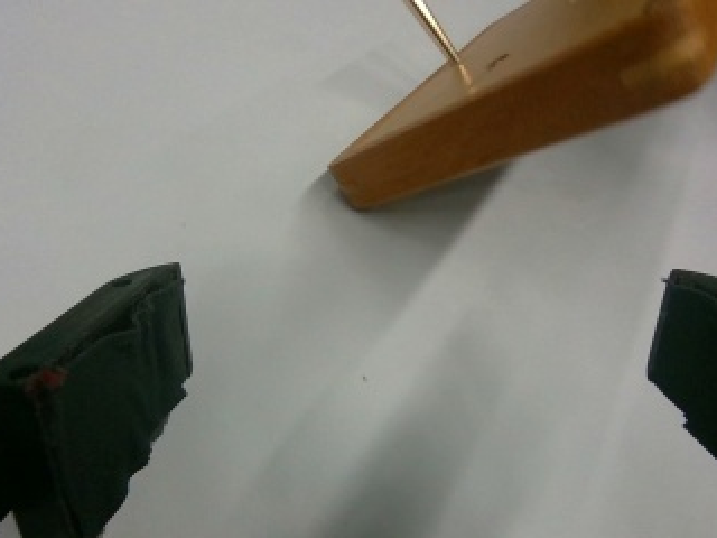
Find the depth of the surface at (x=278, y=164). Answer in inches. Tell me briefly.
The distance between the lens and the surface at (x=278, y=164) is 7.9 in.
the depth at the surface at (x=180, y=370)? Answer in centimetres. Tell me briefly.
Measured from the camera, the surface at (x=180, y=370) is 8.6 cm away.
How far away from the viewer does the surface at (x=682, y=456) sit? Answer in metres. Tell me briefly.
Along the camera's viewing axis, the surface at (x=682, y=456) is 0.154 m out.
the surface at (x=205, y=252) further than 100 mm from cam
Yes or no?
Yes
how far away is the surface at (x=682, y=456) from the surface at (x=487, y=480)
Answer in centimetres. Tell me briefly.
The distance separating the surface at (x=487, y=480) and the surface at (x=682, y=456) is roughly 7.0 cm.
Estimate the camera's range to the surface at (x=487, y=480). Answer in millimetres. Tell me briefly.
The z-distance from the camera to the surface at (x=487, y=480) is 139 mm.
